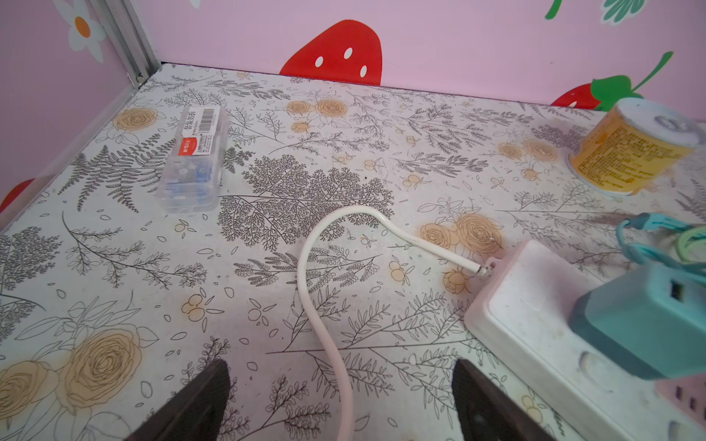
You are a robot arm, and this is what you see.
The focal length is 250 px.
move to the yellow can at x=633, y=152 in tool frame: Right: 11 inches, up: 2 inches and forward: 7 inches
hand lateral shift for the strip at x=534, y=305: Right: 5 inches
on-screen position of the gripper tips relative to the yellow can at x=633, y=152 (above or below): Below
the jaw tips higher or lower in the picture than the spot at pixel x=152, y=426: Higher
